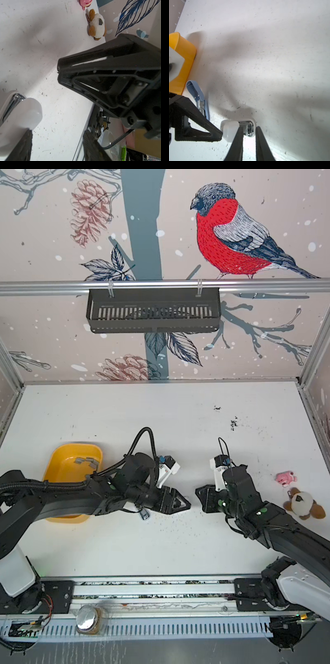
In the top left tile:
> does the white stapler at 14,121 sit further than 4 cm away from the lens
yes
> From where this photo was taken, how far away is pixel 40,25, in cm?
15.8
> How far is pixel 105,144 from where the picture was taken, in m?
0.406
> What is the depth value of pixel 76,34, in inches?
10.4
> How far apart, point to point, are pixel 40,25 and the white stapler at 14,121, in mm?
145
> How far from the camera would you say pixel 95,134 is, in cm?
31.5
